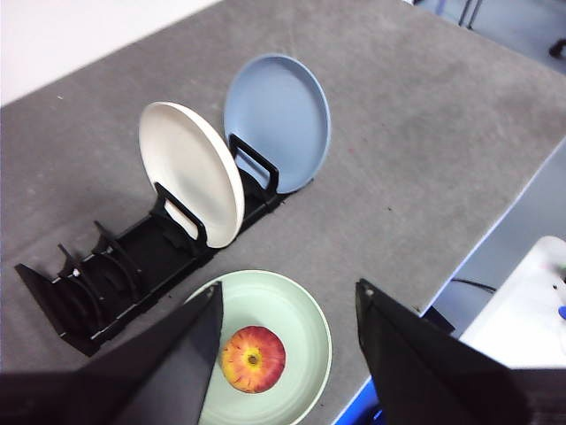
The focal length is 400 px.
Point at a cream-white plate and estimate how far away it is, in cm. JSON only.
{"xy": [190, 173], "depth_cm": 55.0}
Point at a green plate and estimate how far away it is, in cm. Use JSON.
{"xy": [296, 310], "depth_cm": 52.4}
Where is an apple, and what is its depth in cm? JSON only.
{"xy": [254, 359], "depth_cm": 42.9}
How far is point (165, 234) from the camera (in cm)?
57.8
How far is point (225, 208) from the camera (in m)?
0.528
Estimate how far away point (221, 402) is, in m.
0.470
